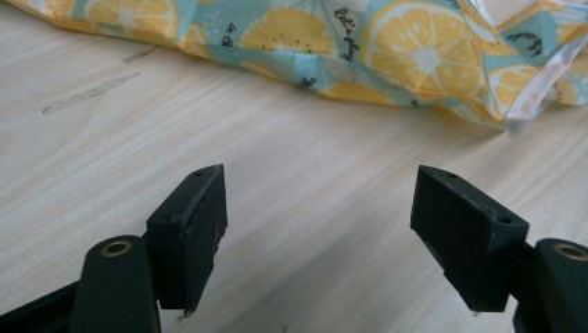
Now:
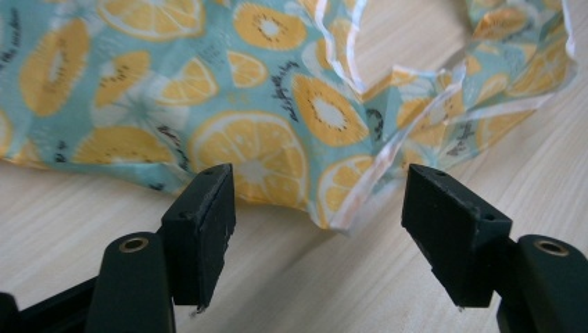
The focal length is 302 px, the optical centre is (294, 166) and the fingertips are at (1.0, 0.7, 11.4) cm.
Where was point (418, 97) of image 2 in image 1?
[575, 22]
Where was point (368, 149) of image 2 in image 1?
[527, 61]
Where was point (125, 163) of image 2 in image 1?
[287, 51]
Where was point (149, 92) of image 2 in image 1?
out of view
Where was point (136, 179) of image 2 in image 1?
[292, 70]
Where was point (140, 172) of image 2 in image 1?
[299, 62]
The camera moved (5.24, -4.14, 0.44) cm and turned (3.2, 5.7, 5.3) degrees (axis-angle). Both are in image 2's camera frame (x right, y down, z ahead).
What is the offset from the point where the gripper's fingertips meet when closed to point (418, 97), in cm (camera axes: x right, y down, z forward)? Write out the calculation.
Match in image 1: (575, 22)
Lens distortion: small
Without the rotation = (575, 22) rotated by (-3.2, -5.7, -5.3) degrees = (506, 31)
Disparity in x = 506 - 418 = 88 px
Pixels from centre = 506 - 294 = 212 px
Depth = (focal length × move right - pixels from centre × move ahead) / disparity = (302 × 5.24 - 212 × 0.44) / 88 = (1582.48 - 93.28) / 88 = 1489.2 / 88 = 16.9 cm
Right of the camera = (x - centre x) × depth / focal length = (418 - 294) × 16.9 / 302 = 6.9 cm
Down from the camera = (y - centre y) × depth / focal length = (97 - 166) × 16.9 / 302 = -3.9 cm
From the fingertips = (right, down, depth) - fingertips = (6.9, -3.9, 16.9) - (1.0, 0.7, 11.4) = (5.9, -4.6, 5.5) cm
Would closing now pinch that exact spot? no
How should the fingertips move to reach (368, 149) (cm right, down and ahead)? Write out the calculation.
Match in image 1: (527, 61)
Lens distortion: small
Without the rotation = (527, 61) rotated by (-3.2, -5.7, -5.3) degrees = (470, 68)
Disparity in x = 470 - 368 = 102 px
Pixels from centre = 470 - 294 = 176 px
Depth = (focal length × move right - pixels from centre × move ahead) / disparity = (302 × 5.24 - 176 × 0.44) / 102 = (1582.48 - 77.44) / 102 = 1505.04 / 102 = 14.8 cm
Right of the camera = (x - centre x) × depth / focal length = (368 - 294) × 14.8 / 302 = 3.6 cm
Down from the camera = (y - centre y) × depth / focal length = (149 - 166) × 14.8 / 302 = -0.8 cm
From the fingertips = (right, down, depth) - fingertips = (3.6, -0.8, 14.8) - (1.0, 0.7, 11.4) = (2.6, -1.5, 3.4) cm
Would closing now pinch that exact spot? no
